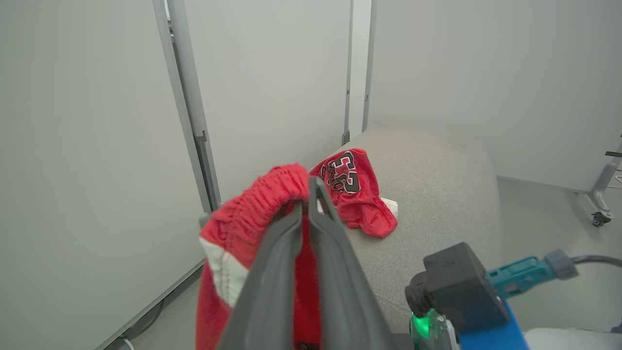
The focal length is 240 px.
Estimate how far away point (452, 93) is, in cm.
124.5
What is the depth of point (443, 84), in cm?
124.9
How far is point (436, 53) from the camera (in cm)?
120.1
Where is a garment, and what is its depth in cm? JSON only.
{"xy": [344, 170], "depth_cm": 48.6}
